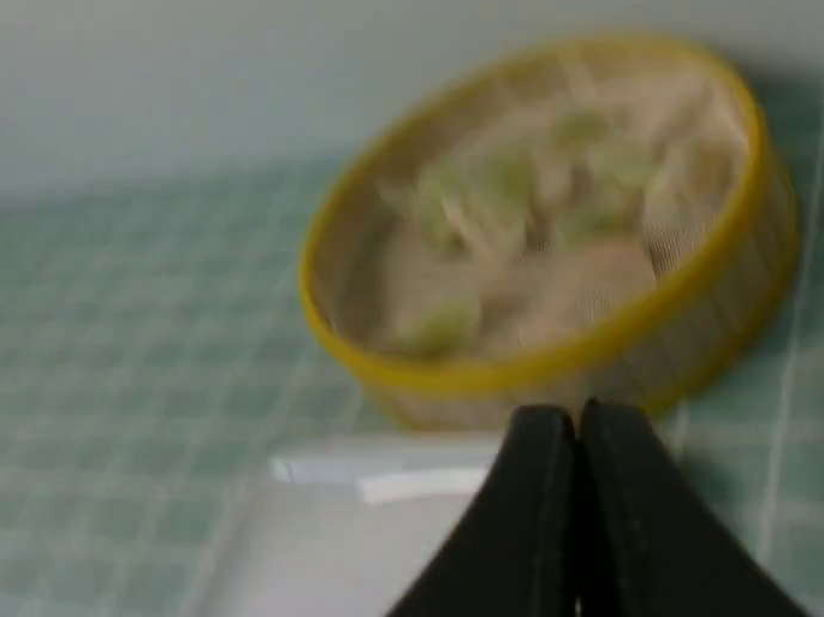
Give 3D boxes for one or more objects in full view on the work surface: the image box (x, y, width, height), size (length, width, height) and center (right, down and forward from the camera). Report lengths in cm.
- round woven basket: [300, 35, 499, 393]; [25.2, 24.7, 6.5]; [6.9, -4.1, 57.8] cm

